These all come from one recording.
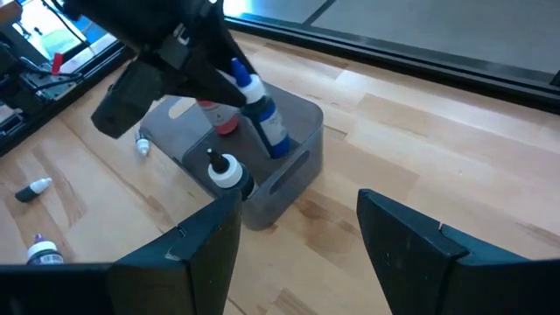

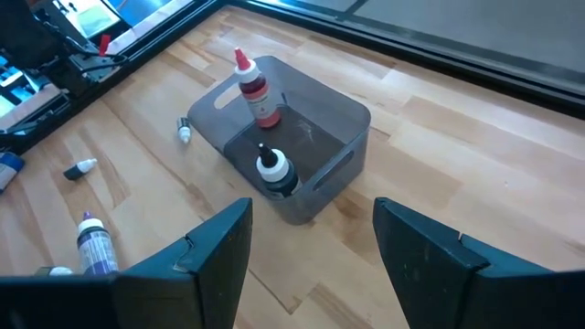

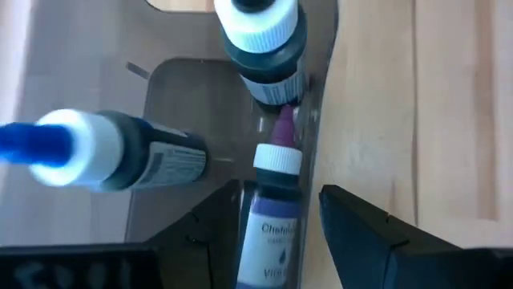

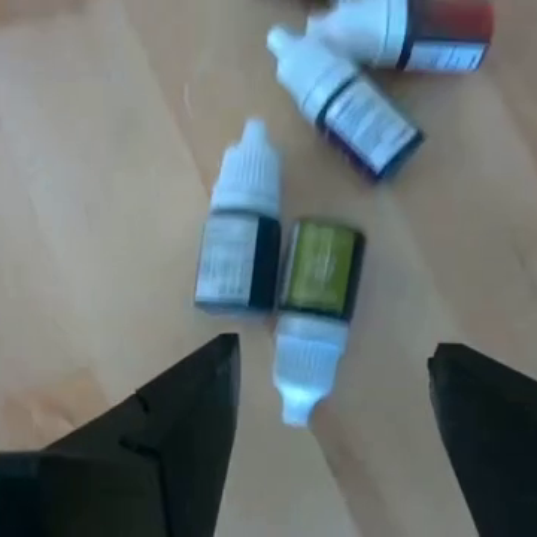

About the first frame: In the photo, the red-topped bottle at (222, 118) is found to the left of the gripper.
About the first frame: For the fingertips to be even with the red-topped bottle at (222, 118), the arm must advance 279 millimeters.
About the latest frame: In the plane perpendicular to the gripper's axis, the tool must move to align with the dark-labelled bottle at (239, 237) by 23 millimeters left and 25 millimeters up.
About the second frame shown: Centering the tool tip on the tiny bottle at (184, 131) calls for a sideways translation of 176 millimeters left.
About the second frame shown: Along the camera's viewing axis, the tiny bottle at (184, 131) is 456 millimeters out.
